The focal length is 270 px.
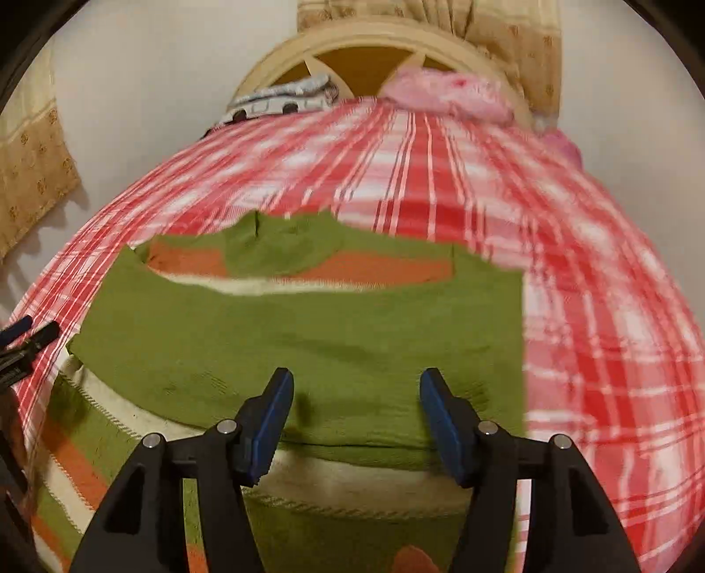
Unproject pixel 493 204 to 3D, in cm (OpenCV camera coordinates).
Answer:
(18.8, -13.5, 31.7)

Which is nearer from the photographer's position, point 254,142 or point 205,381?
point 205,381

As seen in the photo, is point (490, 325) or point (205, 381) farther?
point (490, 325)

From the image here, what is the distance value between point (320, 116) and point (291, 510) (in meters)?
1.09

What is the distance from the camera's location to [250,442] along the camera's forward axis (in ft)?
0.23

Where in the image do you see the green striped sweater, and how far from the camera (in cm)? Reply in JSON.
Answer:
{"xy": [308, 335], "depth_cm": 18.2}

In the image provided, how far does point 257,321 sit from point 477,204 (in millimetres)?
303

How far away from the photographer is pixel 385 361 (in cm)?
16.5

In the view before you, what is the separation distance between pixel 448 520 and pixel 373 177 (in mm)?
411

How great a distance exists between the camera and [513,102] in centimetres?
94.2

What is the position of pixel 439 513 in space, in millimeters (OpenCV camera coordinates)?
(42, 104, 100)

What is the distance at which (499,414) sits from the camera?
12.6cm

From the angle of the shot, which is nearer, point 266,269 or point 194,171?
point 266,269

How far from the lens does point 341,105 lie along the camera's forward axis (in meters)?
1.03

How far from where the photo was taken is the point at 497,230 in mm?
264

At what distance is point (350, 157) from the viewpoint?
45.2 cm

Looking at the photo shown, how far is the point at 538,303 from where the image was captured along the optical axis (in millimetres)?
199

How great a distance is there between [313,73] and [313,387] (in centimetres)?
162.6
